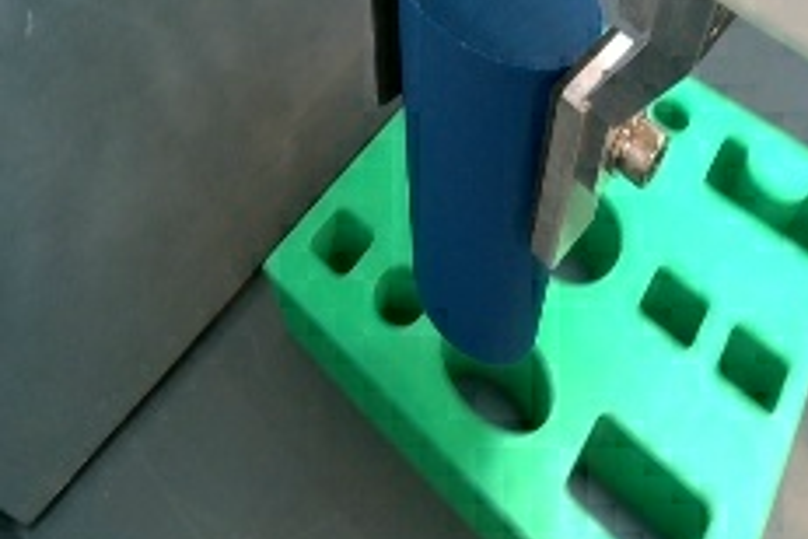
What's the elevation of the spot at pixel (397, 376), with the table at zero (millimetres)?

about 49 millimeters

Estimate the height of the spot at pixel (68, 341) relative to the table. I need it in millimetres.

about 37 millimeters

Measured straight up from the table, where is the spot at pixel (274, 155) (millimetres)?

about 32 millimeters

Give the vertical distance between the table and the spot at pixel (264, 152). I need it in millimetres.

about 36 millimeters

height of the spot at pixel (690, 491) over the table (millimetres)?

about 45 millimeters

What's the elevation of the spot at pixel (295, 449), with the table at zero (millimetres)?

about 0 millimeters

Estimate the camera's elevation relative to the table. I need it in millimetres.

about 270 millimeters

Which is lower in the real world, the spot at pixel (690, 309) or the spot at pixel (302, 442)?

the spot at pixel (302, 442)

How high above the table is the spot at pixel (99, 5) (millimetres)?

about 105 millimeters

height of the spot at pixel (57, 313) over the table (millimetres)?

about 46 millimeters

